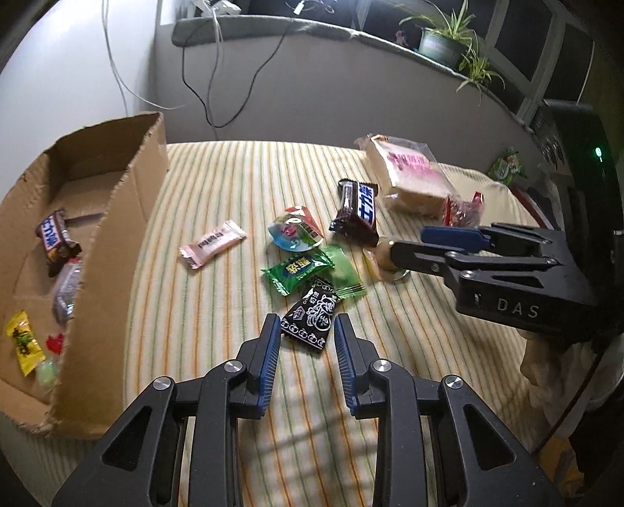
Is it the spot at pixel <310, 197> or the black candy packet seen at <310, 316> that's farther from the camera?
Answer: the spot at pixel <310, 197>
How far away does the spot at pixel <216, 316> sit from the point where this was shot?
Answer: approx. 0.135 metres
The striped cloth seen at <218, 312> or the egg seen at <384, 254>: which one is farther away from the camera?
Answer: the egg
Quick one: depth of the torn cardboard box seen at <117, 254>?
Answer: approx. 0.105 metres
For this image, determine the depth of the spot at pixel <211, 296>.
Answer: approx. 0.142 metres
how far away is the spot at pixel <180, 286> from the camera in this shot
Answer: approx. 0.142 metres
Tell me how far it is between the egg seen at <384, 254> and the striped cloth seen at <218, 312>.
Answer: approx. 0.124 metres
